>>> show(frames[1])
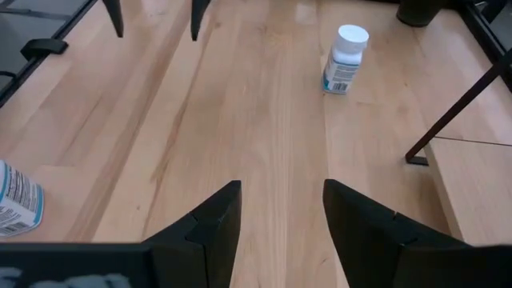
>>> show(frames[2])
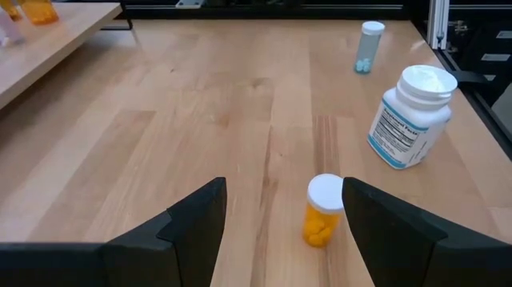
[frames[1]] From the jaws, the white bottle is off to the right as seen in the photo.
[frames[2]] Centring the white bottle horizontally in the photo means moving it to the left.
